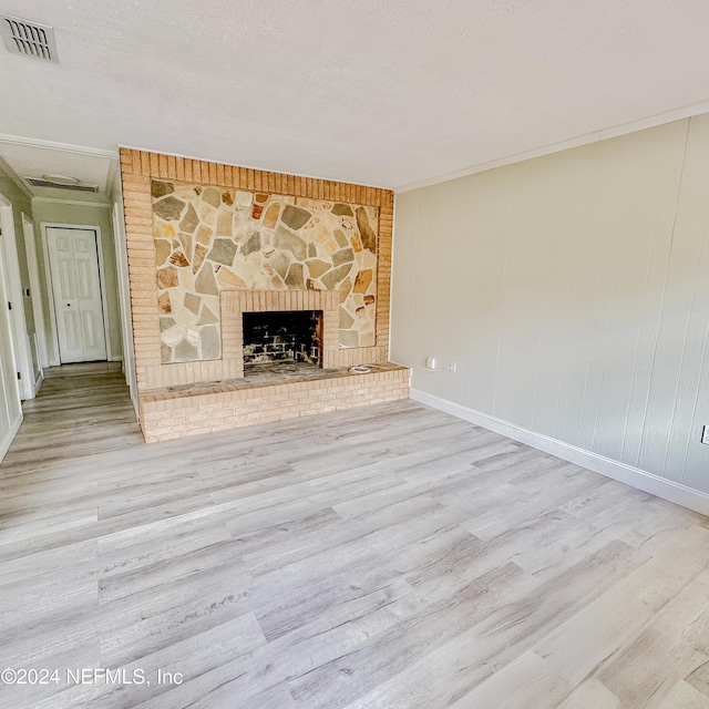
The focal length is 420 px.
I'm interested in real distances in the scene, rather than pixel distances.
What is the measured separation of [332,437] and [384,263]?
87.3 inches

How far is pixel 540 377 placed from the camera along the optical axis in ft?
11.0

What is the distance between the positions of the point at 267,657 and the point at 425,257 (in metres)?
3.71

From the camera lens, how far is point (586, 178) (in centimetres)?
293

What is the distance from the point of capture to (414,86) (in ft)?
7.05

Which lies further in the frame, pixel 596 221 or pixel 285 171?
pixel 285 171

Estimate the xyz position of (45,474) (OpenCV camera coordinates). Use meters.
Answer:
(-2.07, 0.81, 2.83)

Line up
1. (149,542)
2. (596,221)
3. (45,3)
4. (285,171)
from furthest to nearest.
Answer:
(285,171) > (596,221) > (149,542) > (45,3)

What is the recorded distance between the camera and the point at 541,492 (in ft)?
8.93

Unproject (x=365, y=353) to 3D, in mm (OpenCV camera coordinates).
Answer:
(122, -6, 4887)

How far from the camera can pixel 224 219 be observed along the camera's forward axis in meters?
3.85

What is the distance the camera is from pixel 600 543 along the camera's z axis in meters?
2.21

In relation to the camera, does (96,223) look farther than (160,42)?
Yes

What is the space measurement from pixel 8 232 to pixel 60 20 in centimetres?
327

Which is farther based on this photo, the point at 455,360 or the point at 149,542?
the point at 455,360

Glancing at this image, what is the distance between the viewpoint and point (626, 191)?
2.73m

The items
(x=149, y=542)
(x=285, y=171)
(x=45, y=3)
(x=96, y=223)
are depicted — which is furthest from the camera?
(x=96, y=223)

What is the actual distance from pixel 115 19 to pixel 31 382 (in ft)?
13.7

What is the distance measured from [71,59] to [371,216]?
3114mm

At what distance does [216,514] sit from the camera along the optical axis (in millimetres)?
2416

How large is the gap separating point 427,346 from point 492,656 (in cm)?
316

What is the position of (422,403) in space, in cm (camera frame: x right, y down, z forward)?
(73, 53, 454)

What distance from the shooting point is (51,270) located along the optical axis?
5832mm
